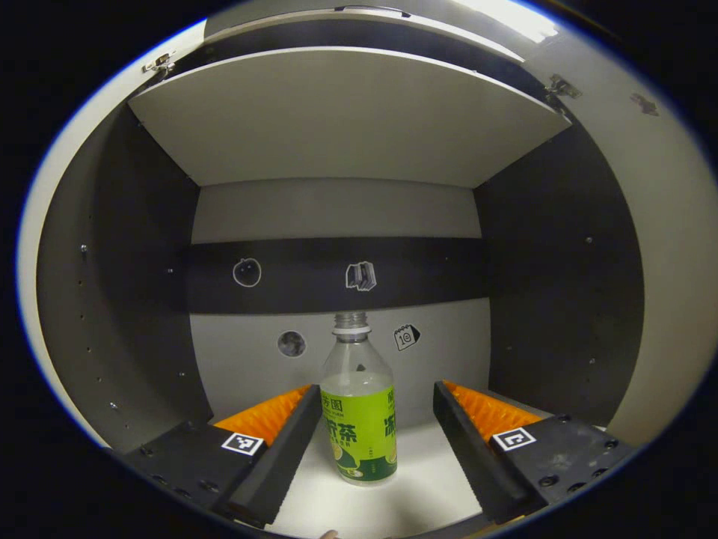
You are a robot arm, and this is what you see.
**Guess how far the surface at (362, 141) is from the lens.**
266 millimetres

**please estimate depth for the surface at (309, 165)**
318 millimetres

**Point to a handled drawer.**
This photo doesn't show any handled drawer.

**What distance separates the small stickers at (361, 276) from the camera?**
340 millimetres

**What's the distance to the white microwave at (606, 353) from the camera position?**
The camera can't see the white microwave from here.

